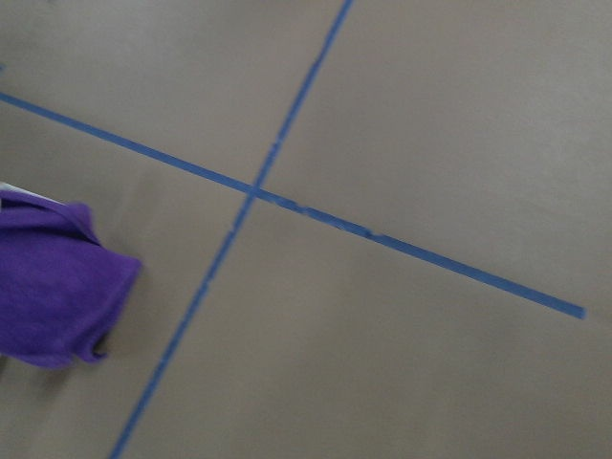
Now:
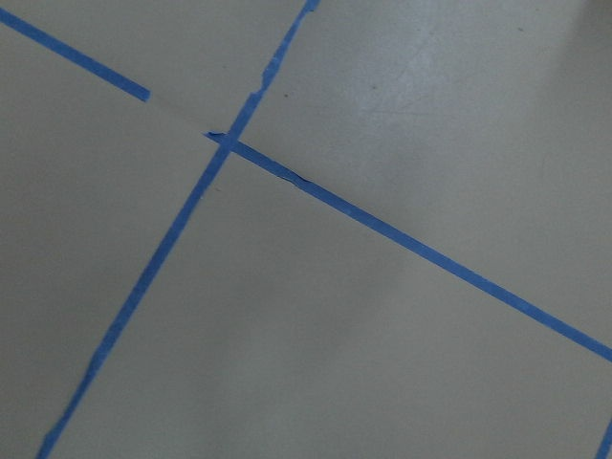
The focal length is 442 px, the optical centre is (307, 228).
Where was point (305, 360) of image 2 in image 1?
out of view
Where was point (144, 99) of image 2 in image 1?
[578, 316]
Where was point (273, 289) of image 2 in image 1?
out of view
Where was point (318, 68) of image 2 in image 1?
out of view
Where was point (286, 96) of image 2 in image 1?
out of view
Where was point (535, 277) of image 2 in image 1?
out of view
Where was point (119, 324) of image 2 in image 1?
out of view
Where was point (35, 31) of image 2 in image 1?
[465, 267]
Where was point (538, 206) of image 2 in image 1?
out of view
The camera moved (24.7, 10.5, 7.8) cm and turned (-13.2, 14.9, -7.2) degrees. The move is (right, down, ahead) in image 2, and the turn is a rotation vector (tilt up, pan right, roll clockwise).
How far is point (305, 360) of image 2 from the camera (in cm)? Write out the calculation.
Same point in image 1: out of view, so can't triangulate
Depth ~ 34.8 cm
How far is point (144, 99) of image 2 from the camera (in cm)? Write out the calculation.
Same point in image 1: (578, 316)
Lens distortion: small
Without the rotation = (578, 316) rotated by (13.2, -14.9, 7.2) degrees = (429, 231)
Shift in x = 429 - 144 = 285 px
Pixels from centre = 429 - 307 = 122 px
Depth = (focal length * move right - pixels from centre * move ahead) / shift = (442 * 24.7 - 122 * 7.8) / 285 = (10917.4 - 951.6) / 285 = 9965.8 / 285 = 35.0 cm
